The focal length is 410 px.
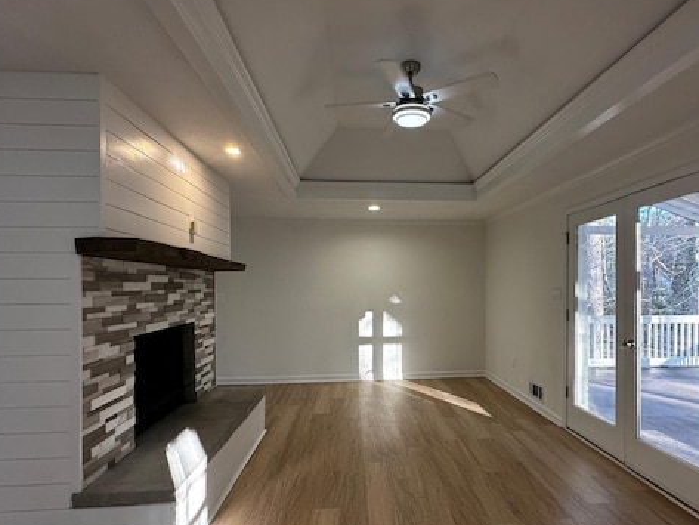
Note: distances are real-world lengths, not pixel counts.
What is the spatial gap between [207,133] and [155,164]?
1.24 feet

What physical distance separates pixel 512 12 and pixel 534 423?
3466mm

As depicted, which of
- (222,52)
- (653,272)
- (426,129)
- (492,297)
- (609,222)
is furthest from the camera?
(492,297)

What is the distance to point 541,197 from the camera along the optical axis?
415 cm

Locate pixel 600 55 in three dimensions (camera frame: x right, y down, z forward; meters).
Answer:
(1.37, -1.12, 2.19)

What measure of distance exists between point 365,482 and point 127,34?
280cm

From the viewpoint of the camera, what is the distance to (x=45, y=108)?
2082mm

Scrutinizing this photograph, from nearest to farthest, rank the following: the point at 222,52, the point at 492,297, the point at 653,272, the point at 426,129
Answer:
the point at 222,52 → the point at 653,272 → the point at 426,129 → the point at 492,297

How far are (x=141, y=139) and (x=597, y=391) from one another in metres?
3.79

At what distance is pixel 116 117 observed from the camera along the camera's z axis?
2.21 metres

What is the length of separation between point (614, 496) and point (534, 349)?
1.99 m

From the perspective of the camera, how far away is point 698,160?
2.31 meters

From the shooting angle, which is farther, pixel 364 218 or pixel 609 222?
pixel 364 218

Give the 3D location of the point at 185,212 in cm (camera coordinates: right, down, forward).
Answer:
(-113, -34, 301)

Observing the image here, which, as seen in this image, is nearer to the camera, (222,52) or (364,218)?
(222,52)

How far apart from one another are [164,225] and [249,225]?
10.3ft

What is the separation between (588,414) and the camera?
333 centimetres

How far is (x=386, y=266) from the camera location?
5800 millimetres

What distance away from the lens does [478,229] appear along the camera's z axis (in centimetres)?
591

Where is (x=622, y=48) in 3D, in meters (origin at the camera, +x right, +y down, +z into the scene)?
(1.41, -1.10, 2.07)

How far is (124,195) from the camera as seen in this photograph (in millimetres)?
2264

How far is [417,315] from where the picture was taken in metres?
5.79

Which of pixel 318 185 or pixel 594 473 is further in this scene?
pixel 318 185
